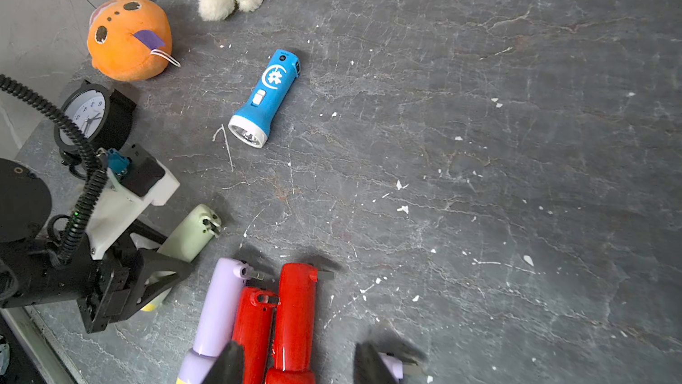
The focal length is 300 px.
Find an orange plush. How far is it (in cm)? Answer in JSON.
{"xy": [129, 42], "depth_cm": 39.7}
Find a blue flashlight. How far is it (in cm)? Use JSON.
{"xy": [250, 121], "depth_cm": 34.4}
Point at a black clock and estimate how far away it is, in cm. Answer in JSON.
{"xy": [99, 110], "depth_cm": 44.0}
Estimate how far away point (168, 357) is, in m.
0.338
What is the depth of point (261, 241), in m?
0.345
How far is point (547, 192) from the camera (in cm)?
27.6
